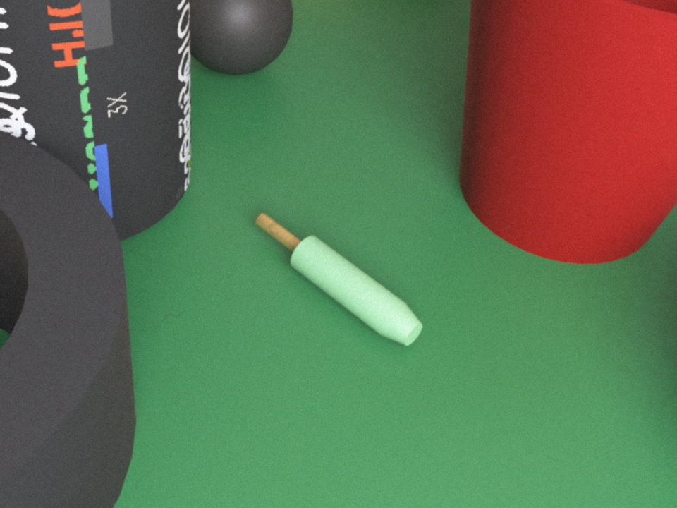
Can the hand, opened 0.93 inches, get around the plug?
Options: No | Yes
Yes

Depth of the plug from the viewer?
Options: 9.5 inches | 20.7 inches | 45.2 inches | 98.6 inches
9.5 inches

